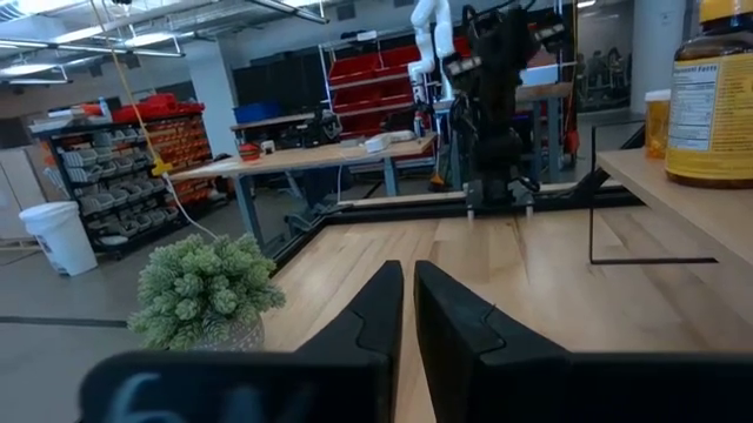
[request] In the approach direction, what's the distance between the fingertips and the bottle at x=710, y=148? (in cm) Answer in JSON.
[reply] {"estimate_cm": 19.5}
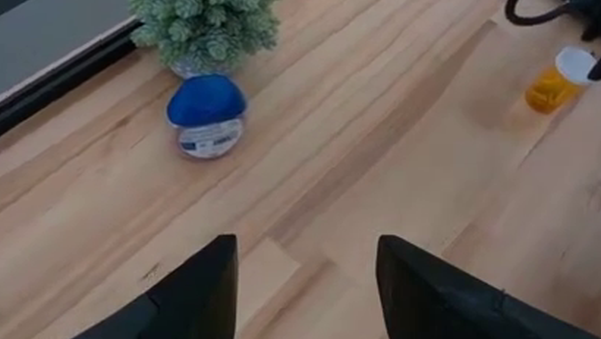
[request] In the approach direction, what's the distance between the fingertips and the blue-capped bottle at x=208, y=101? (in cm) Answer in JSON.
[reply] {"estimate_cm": 30.4}
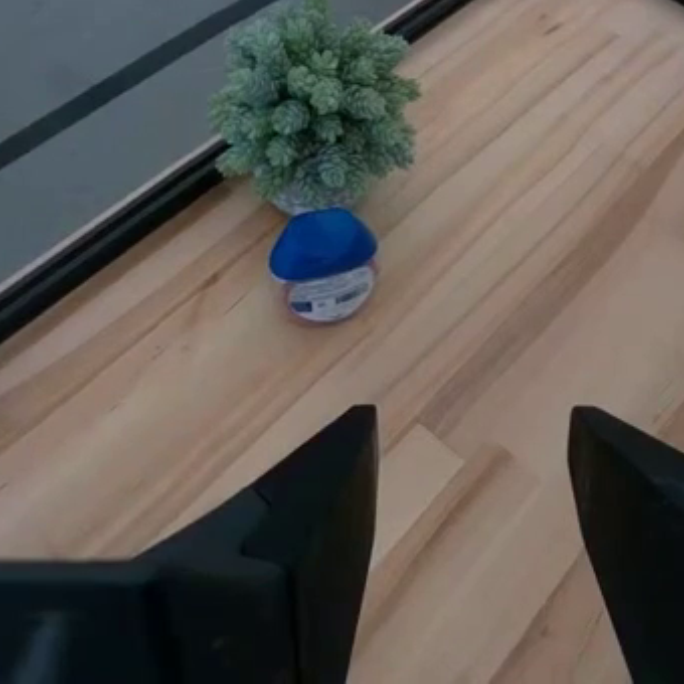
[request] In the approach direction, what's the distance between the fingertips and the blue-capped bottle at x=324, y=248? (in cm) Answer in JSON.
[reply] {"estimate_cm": 30.2}
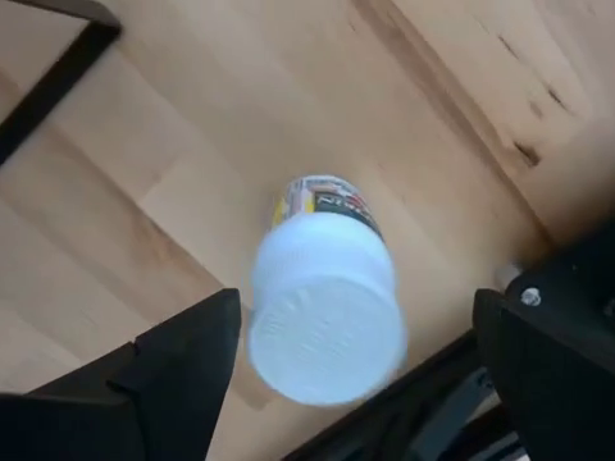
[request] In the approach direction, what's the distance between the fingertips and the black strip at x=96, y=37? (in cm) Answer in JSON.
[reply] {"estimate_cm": 8.8}
